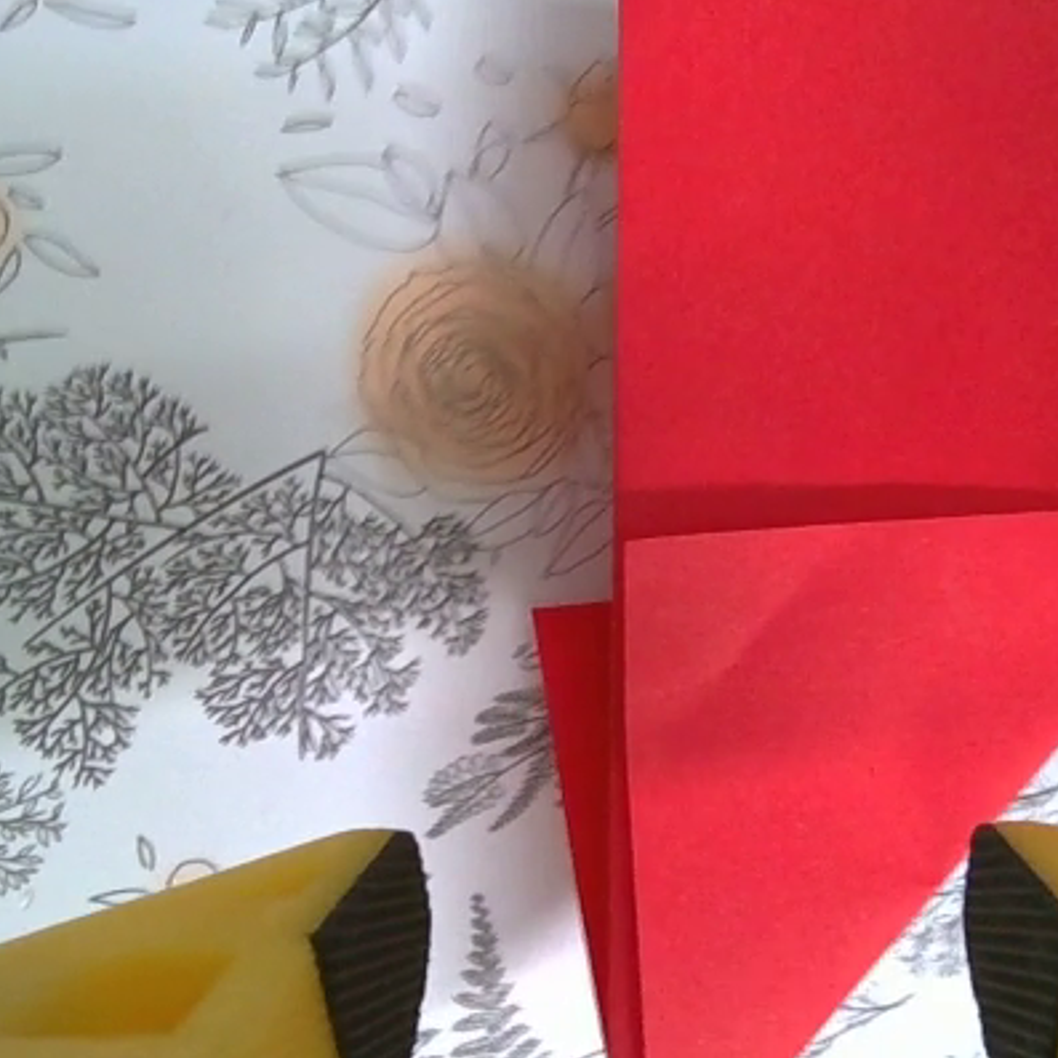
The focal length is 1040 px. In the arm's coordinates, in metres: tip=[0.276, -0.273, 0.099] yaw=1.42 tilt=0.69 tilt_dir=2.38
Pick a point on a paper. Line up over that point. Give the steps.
Paper: pixel (904, 251)
Going straight down, the gripper lands at: (466, 749)
Error right in the picture ~ 0.058 m
Error up in the picture ~ 0.078 m
Picture right, in the arm's axes = (cos(yaw), sin(yaw)) = (cos(1.42), sin(1.42)) = (0.150, 0.989)
Picture up, in the arm's axes = (-sin(yaw), cos(yaw)) = (-0.989, 0.150)
Move = error right * picture right + error up * picture up = 0.058 * (0.150, 0.989) + 0.078 * (-0.989, 0.150) = (-0.068, 0.069) m
Target = tip + move = (0.276, -0.273) + (-0.068, 0.069) = (0.208, -0.204) m
Length of the move = sqrt((-0.068)**2 + 0.069**2) = 0.097 m
Lined up before the move (within 0.02 m)? 0.097 >= 0.02, so no
